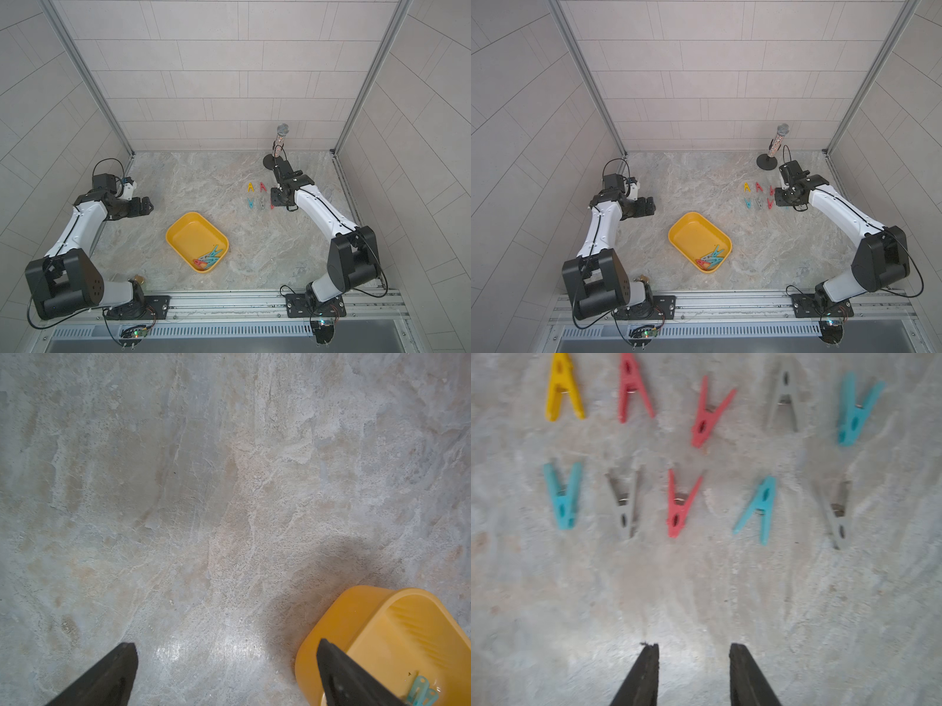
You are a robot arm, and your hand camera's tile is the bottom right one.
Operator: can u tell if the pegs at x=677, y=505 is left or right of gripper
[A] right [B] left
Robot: B
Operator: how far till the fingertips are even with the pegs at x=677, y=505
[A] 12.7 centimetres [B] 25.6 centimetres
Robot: A
